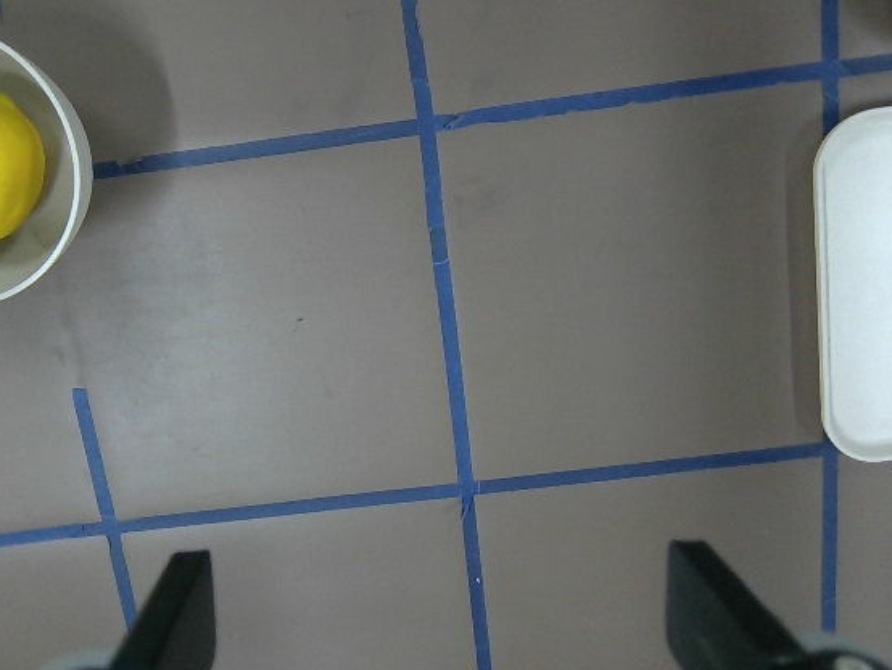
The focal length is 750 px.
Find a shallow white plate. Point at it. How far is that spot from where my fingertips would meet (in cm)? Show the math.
Where the fingertips would meet: pixel (435, 562), depth ~ 16.0 cm
Shallow white plate: pixel (854, 157), depth ~ 44.2 cm
Ahead = object depth - fingertip depth = 44.2 - 16.0 = 28.2 cm
Right of the fingertips ~ 26.9 cm
Down from the fingertips ~ -13.8 cm
Distance = sqrt(ahead**2 + right**2 + down**2) = sqrt(28.2**2 + 26.9**2 + (-13.8)**2) = 41.3 cm
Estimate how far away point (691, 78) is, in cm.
43.7
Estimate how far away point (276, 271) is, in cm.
47.1
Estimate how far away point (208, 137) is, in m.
0.454
